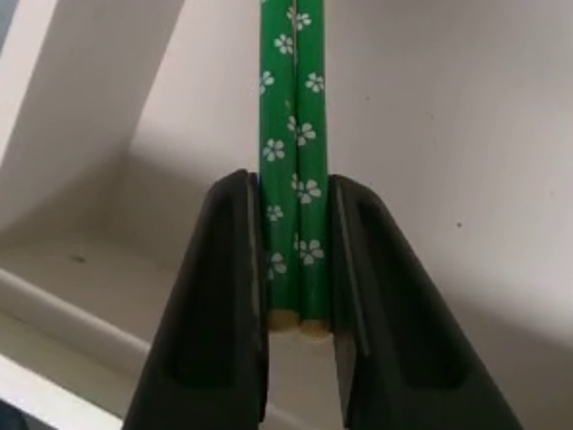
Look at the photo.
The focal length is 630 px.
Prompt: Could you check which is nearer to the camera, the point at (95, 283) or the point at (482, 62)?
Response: The point at (95, 283)

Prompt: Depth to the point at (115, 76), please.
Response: 13.9 inches

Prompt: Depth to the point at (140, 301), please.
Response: 13.0 inches

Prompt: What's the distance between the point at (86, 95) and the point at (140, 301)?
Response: 4.5 inches

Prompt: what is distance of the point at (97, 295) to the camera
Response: 12.2 inches

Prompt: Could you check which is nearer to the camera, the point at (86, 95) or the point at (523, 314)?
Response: The point at (86, 95)

